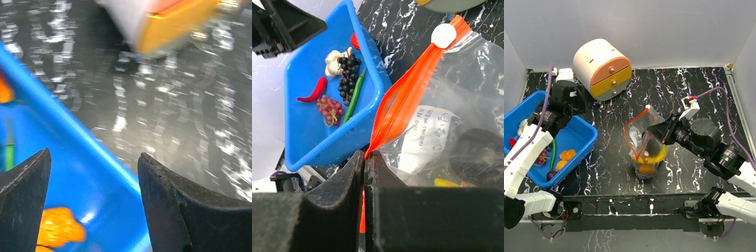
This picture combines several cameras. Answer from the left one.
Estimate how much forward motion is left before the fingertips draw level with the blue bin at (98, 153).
6.5 centimetres
